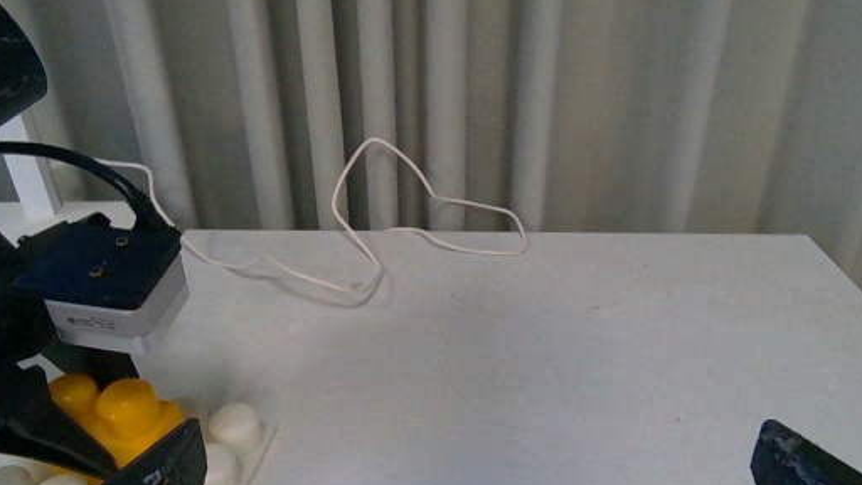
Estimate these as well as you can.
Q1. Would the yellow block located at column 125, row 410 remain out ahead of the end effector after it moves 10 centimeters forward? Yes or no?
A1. yes

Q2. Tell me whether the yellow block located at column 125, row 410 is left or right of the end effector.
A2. left

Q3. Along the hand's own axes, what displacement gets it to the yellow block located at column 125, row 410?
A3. 13.6 centimeters left, 12.8 centimeters down and 15.5 centimeters forward

